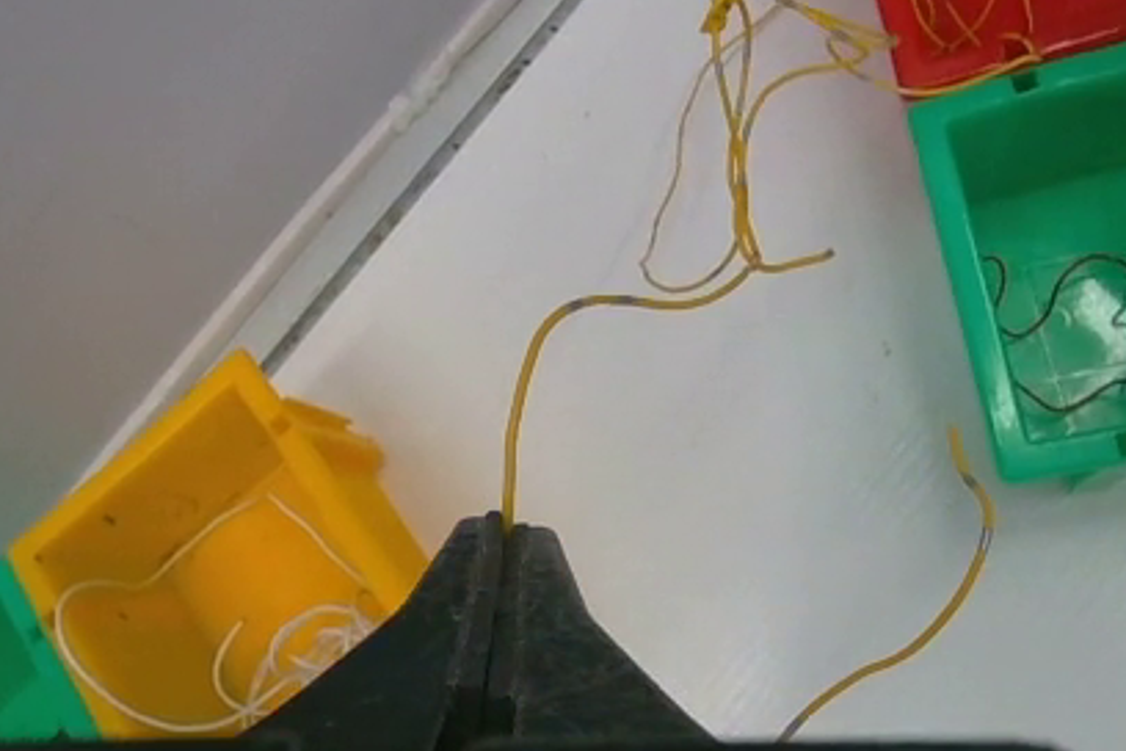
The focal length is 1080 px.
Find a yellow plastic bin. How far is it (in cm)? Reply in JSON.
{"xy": [241, 528], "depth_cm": 45.4}
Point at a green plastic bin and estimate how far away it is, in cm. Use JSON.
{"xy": [1055, 164], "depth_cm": 36.4}
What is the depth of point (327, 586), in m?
0.438
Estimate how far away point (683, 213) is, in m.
0.428
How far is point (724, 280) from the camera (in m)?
0.418
